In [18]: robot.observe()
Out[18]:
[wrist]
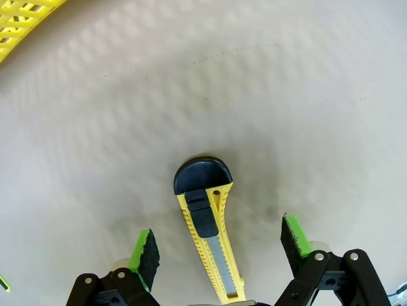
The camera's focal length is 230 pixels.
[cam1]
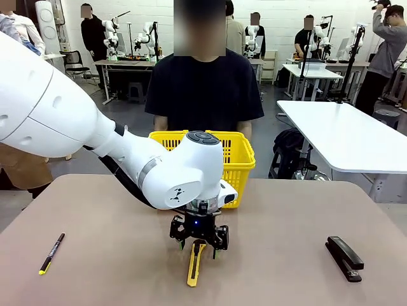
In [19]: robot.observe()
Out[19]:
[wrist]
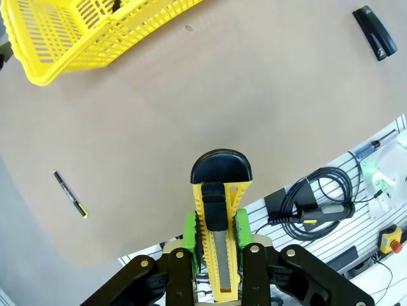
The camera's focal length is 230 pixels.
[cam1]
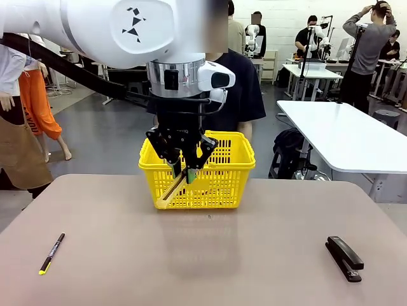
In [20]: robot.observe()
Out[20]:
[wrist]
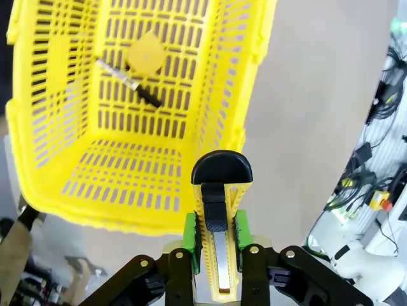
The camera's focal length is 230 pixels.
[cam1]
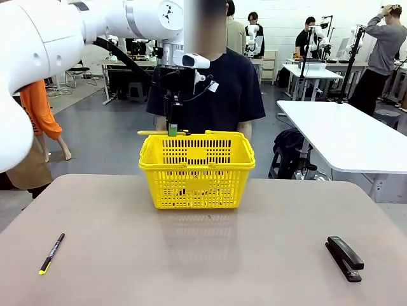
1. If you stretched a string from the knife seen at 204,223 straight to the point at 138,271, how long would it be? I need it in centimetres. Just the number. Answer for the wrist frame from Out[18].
5.9
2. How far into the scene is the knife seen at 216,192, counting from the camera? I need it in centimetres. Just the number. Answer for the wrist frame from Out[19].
12.6
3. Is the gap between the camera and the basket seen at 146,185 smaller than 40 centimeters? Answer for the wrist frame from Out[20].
yes
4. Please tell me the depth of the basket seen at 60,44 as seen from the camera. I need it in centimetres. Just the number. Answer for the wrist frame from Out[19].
30.2
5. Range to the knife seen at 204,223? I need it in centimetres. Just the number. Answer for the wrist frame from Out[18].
14.5
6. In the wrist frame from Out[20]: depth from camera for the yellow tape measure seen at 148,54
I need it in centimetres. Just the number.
32.9
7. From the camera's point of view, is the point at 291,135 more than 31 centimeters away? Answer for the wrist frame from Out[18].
no
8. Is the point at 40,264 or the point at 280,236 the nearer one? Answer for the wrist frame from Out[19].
point at 280,236
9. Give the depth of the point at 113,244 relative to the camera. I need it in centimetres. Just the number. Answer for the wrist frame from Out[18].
17.1
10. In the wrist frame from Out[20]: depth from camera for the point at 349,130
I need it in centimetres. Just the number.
44.1
